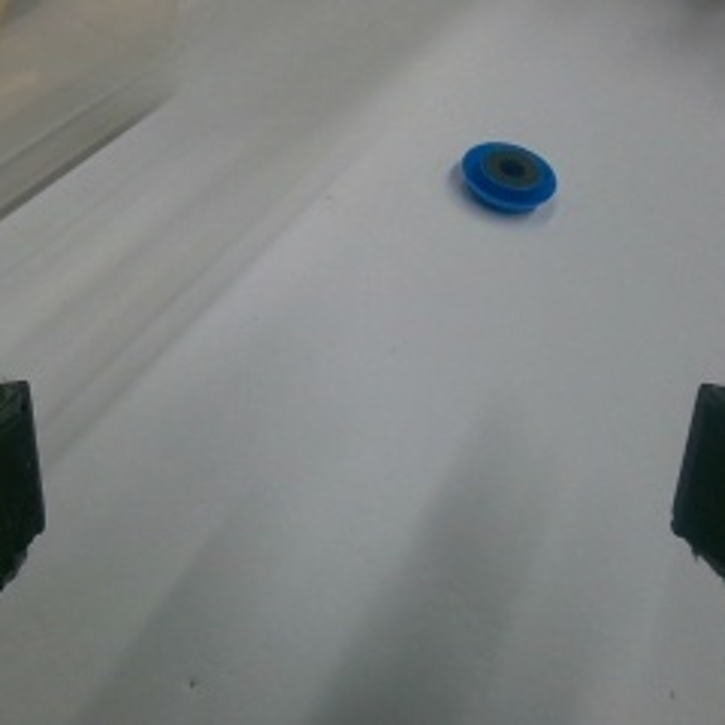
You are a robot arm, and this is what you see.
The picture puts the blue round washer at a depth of 8 in.
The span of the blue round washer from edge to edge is 1 in.
